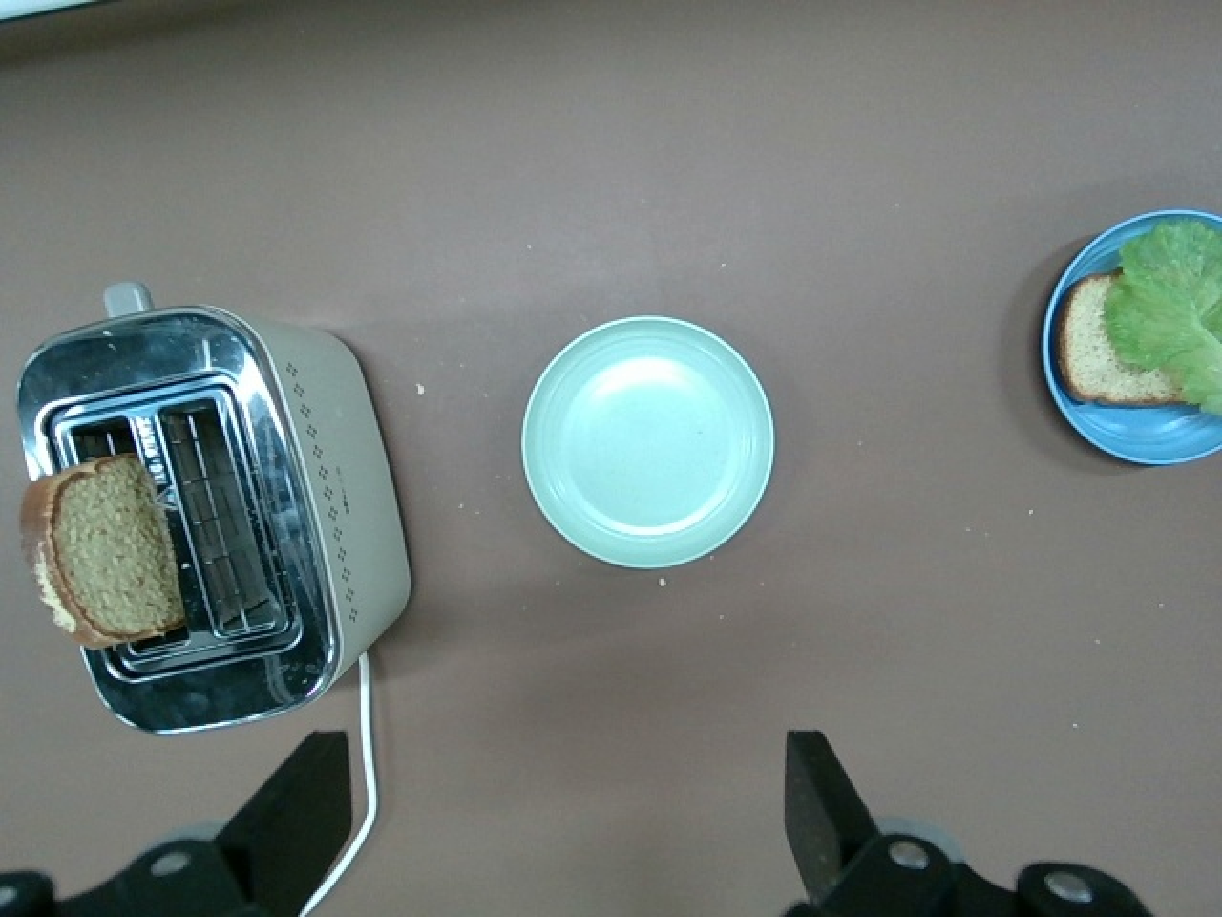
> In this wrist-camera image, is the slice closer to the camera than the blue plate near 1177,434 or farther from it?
Closer
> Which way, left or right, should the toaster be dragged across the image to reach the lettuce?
Right
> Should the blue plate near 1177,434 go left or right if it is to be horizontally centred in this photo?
Left
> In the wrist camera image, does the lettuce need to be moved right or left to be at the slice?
Left
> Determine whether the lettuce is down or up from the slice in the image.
Up
